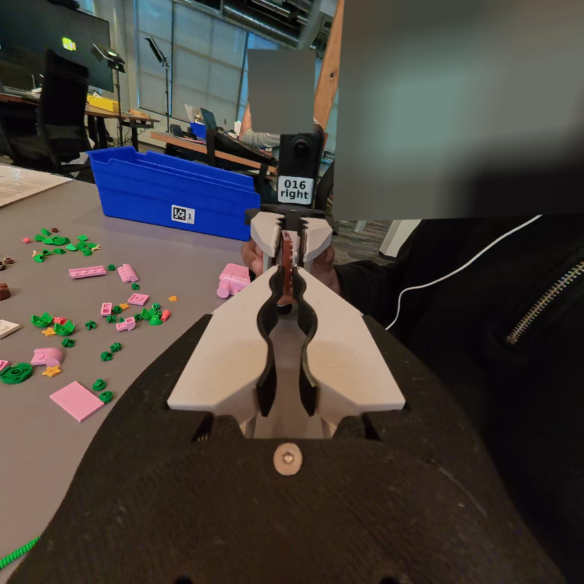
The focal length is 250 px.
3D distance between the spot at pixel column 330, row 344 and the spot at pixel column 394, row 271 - 12.8 inches
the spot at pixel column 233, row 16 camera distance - 186.4 inches
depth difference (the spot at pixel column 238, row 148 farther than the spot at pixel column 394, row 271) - 45.6 inches
